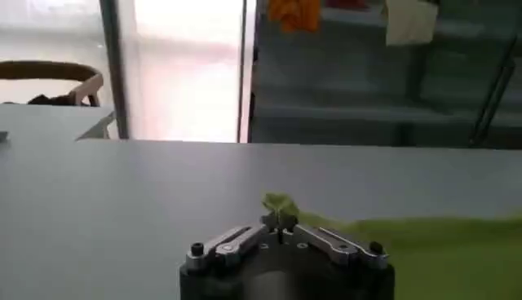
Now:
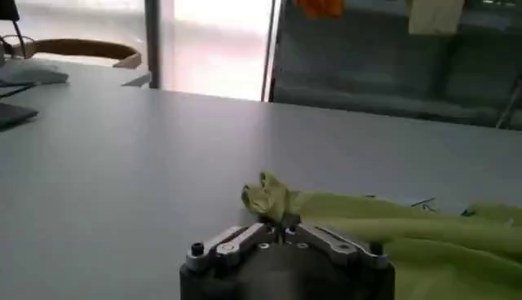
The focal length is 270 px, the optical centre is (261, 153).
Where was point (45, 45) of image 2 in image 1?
out of view
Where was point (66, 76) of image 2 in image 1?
[5, 133]
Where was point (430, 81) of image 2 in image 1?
[405, 87]
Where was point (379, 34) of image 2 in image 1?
[354, 43]
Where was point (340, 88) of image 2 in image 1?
[321, 102]
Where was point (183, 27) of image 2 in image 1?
[148, 42]
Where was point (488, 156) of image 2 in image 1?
[501, 199]
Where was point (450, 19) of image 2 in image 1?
[426, 31]
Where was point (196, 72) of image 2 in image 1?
[166, 90]
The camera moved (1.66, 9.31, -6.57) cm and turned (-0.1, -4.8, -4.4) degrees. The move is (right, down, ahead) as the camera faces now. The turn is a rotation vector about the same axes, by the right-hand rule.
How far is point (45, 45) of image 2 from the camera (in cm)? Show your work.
Same point in image 1: out of view, so can't triangulate
Estimated depth ~ 146.6 cm
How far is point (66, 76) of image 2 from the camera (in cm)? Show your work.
Same point in image 1: (5, 133)
Lens distortion: small
Corrected for the turn = (5, 133) rotated by (0.1, 4.8, 4.4) degrees = (47, 117)
Parallax in y = 117 - 76 = 41 px
Pixels from centre = 117 - 153 = -36 px
Depth = (focal length * move down - pixels from centre * move ahead) / parallax = (270 * 9.31 - (-36) * (-6.57)) / 41 = (2513.7 - 236.52) / 41 = 2277.18 / 41 = 55.5 cm
